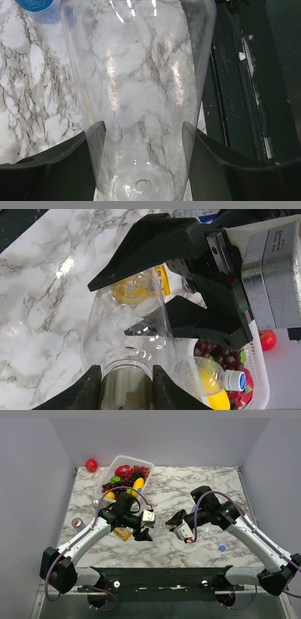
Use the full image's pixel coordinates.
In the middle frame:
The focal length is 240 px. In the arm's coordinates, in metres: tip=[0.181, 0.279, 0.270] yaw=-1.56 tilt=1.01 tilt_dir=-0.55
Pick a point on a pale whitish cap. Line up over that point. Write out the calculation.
Pale whitish cap: at (124, 405)
Going straight down, the gripper lands at: (126, 371)
Gap right in the picture ≈ -0.019 m
Gap up in the picture ≈ -0.013 m
Picture right, in the arm's axes = (cos(yaw), sin(yaw)) = (cos(-1.56), sin(-1.56)) = (0.011, -1.000)
Picture up, in the arm's axes = (-sin(yaw), cos(yaw)) = (1.000, 0.011)
Move = gap right × picture right + gap up × picture up = -0.019 × (0.011, -1.000) + (-0.013) × (1.000, 0.011) = (-0.013, 0.019) m
Goal = tip + move = (0.181, 0.279) + (-0.013, 0.019) = (0.168, 0.298) m
Length of the move = √((-0.013)² + 0.019²) = 0.023 m
Lined up already (within 0.02 m)? 0.023 ≥ 0.02, so no
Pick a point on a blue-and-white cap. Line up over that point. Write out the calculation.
Blue-and-white cap: at (235, 379)
Going straight down, the gripper lands at: (126, 371)
Gap right in the picture ≈ 0.245 m
Gap up in the picture ≈ -0.055 m
Picture right, in the arm's axes = (cos(yaw), sin(yaw)) = (cos(-1.56), sin(-1.56)) = (0.011, -1.000)
Picture up, in the arm's axes = (-sin(yaw), cos(yaw)) = (1.000, 0.011)
Move = gap right × picture right + gap up × picture up = 0.245 × (0.011, -1.000) + (-0.055) × (1.000, 0.011) = (-0.052, -0.246) m
Goal = tip + move = (0.181, 0.279) + (-0.052, -0.246) = (0.129, 0.033) m
Length of the move = √((-0.052)² + (-0.246)²) = 0.251 m
Lined up already (within 0.02 m)? 0.251 ≥ 0.02, so no
